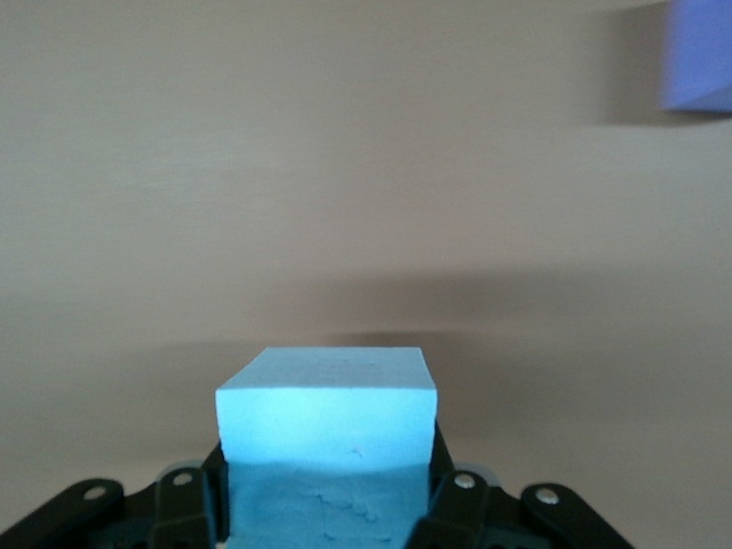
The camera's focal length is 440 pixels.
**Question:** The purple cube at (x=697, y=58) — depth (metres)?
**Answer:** Depth: 0.233 metres.

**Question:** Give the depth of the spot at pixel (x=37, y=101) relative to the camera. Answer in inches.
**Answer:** Its depth is about 9.4 inches.

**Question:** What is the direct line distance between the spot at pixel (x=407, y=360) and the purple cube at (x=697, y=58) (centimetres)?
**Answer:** That's roughly 22.9 centimetres.

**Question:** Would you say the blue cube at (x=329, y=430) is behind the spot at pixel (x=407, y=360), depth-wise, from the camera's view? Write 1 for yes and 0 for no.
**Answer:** 0

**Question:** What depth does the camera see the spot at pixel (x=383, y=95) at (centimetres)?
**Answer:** 24.6 centimetres or so.

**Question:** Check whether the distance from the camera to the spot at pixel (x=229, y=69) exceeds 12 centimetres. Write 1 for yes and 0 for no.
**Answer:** 1

